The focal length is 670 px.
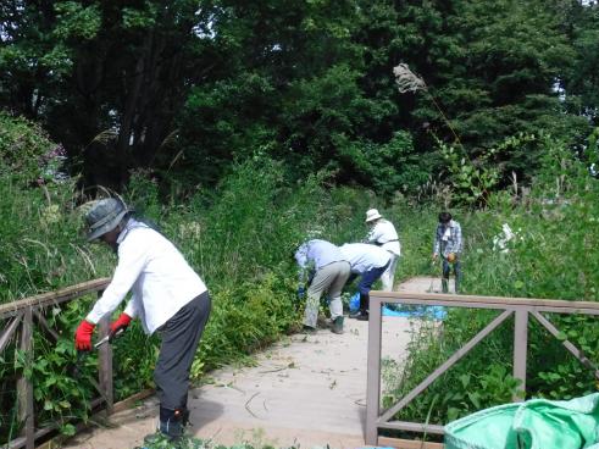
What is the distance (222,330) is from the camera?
6.87 m

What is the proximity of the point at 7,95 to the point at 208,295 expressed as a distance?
1138 centimetres

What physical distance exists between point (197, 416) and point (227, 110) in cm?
1252

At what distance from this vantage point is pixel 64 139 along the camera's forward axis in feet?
50.4

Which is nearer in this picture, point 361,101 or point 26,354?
point 26,354

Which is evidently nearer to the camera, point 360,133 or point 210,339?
point 210,339

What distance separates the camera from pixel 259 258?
27.4 feet

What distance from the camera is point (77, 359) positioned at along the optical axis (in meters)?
4.54

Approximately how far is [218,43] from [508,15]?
53.3ft

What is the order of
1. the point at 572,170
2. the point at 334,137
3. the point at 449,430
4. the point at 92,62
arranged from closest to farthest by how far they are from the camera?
the point at 449,430, the point at 572,170, the point at 92,62, the point at 334,137

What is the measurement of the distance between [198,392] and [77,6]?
9.58 m

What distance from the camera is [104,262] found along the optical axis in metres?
5.91

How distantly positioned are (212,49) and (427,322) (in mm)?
11179

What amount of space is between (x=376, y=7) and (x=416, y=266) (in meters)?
14.1

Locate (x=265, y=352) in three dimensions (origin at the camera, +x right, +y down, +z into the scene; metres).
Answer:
(-0.39, 1.44, 7.57)

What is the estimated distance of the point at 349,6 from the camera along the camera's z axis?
1718cm

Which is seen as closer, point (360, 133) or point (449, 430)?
point (449, 430)

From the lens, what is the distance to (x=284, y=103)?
17.5 meters

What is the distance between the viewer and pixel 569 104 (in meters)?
26.2

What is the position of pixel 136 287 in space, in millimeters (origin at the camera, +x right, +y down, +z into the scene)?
(-1082, 416, 4427)

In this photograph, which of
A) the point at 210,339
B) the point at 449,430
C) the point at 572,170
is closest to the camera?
the point at 449,430

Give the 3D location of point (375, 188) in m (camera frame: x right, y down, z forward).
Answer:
(2.82, -1.34, 25.10)

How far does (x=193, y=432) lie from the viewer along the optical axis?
15.7 ft
